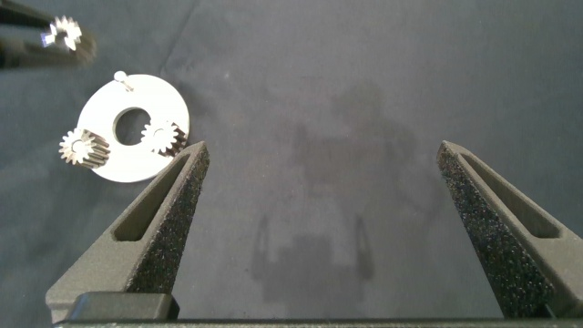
I want to know how far the surface at [360, 279] is from the camera.
Answer: The depth is 32.3 centimetres.
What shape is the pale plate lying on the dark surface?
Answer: It is a flat round ring with a hole in the middle.
what's the real distance the surface at [442, 71] to the bare pin seen at [120, 78]
Answer: I get 40.0 centimetres.
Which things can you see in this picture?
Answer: Gripper jaws, a pale ring-shaped plate, small gears, a dark tabletop
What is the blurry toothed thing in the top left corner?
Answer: A small gear
From the viewpoint of this shot, is the bare pin seen at [120, 78] under 80 centimetres away? Answer yes or no.
Answer: yes
